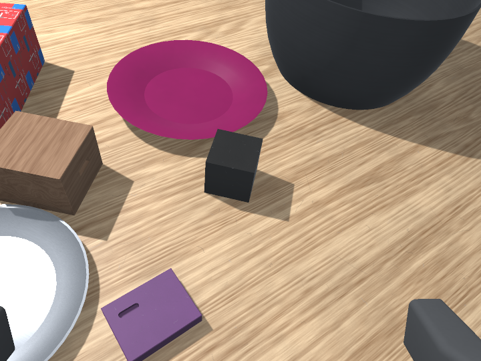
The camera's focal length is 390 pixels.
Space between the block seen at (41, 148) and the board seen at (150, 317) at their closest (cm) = 10.4 cm
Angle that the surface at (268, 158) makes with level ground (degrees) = 0°
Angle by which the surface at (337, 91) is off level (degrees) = 68°
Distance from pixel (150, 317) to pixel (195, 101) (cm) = 27.7 cm
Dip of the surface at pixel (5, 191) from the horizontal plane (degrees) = 90°
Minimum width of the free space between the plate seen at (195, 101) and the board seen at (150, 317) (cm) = 14.9 cm
